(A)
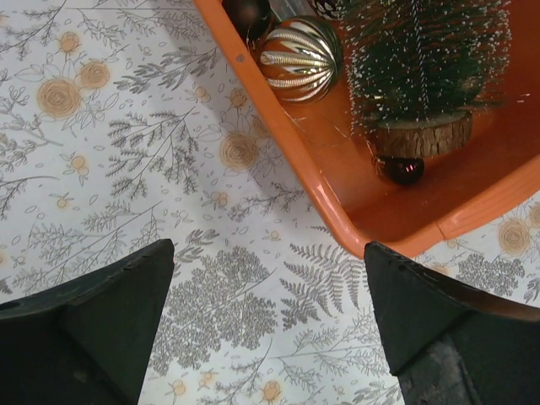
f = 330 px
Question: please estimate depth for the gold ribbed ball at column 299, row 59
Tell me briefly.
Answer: Looks like 27.2 centimeters.

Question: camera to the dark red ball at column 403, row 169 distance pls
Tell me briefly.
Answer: Its depth is about 32.4 centimeters.

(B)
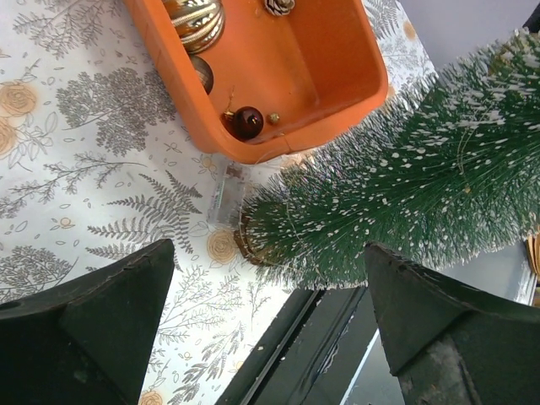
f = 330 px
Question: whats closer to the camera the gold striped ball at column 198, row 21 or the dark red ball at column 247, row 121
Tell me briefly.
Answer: The gold striped ball is nearer the lens.

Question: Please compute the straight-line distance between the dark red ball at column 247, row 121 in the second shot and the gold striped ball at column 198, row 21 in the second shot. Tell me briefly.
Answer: They're about 11.2 centimeters apart.

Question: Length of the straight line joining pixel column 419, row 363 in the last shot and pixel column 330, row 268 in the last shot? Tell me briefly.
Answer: About 15.8 centimeters apart.

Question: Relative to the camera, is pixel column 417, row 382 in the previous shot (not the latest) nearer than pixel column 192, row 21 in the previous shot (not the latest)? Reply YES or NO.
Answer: YES

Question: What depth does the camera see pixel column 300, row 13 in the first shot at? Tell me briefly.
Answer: I'd say 31.9 centimeters.

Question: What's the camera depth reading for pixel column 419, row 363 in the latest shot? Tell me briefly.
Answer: Roughly 9.4 centimeters.

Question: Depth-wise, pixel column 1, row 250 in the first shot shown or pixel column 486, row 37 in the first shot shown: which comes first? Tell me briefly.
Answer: Pixel column 486, row 37 in the first shot shown is the nearer one.

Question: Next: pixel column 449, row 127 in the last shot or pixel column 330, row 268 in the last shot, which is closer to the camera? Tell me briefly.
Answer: Looks like pixel column 449, row 127 in the last shot.

